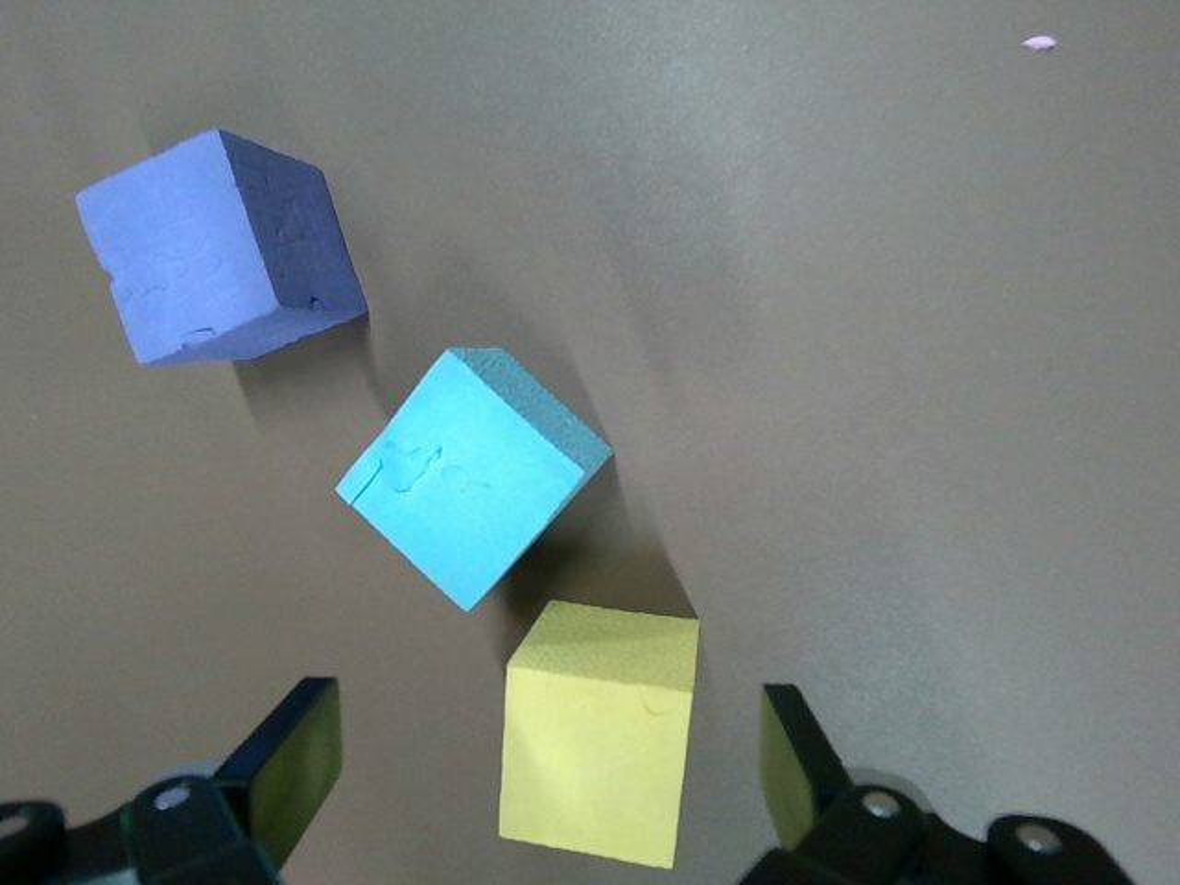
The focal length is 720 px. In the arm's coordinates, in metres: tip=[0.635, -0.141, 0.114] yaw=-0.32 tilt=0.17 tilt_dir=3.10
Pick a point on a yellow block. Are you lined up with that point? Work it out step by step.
Yellow block: pixel (600, 677)
Going straight down, the gripper lands at: (619, 567)
Offset right in the picture ≈ 0.002 m
Offset up in the picture ≈ -0.018 m
Picture right, in the arm's axes = (cos(yaw), sin(yaw)) = (cos(-0.32), sin(-0.32)) = (0.949, -0.315)
Picture up, in the arm's axes = (-sin(yaw), cos(yaw)) = (0.315, 0.949)
Move = offset right × picture right + offset up × picture up = 0.002 × (0.949, -0.315) + (-0.018) × (0.315, 0.949) = (-0.004, -0.018) m
New position = tip + move = (0.635, -0.141) + (-0.004, -0.018) = (0.631, -0.159) m
Length of the move = √((-0.004)² + (-0.018)²) = 0.018 m
Lined up (within 0.02 m)? 0.018 < 0.02, so yes
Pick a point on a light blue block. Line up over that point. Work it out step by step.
Light blue block: pixel (482, 460)
Going straight down, the gripper lands at: (619, 567)
Offset right in the picture ≈ -0.034 m
Offset up in the picture ≈ 0.052 m
Picture right, in the arm's axes = (cos(yaw), sin(yaw)) = (cos(-0.32), sin(-0.32)) = (0.949, -0.315)
Picture up, in the arm's axes = (-sin(yaw), cos(yaw)) = (0.315, 0.949)
Move = offset right × picture right + offset up × picture up = -0.034 × (0.949, -0.315) + 0.052 × (0.315, 0.949) = (-0.016, 0.060) m
New position = tip + move = (0.635, -0.141) + (-0.016, 0.060) = (0.619, -0.081) m
Length of the move = √((-0.016)² + 0.060²) = 0.062 m
Lined up to begin with (within 0.02 m)? 0.062 ≥ 0.02, so no
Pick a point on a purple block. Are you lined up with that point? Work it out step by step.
Purple block: pixel (214, 235)
Going straight down, the gripper lands at: (619, 567)
Offset right in the picture ≈ -0.121 m
Offset up in the picture ≈ 0.123 m
Picture right, in the arm's axes = (cos(yaw), sin(yaw)) = (cos(-0.32), sin(-0.32)) = (0.949, -0.315)
Picture up, in the arm's axes = (-sin(yaw), cos(yaw)) = (0.315, 0.949)
Move = offset right × picture right + offset up × picture up = -0.121 × (0.949, -0.315) + 0.123 × (0.315, 0.949) = (-0.076, 0.155) m
New position = tip + move = (0.635, -0.141) + (-0.076, 0.155) = (0.559, 0.014) m
Length of the move = √((-0.076)² + 0.155²) = 0.173 m
Lined up (within 0.02 m)? 0.173 ≥ 0.02, so no
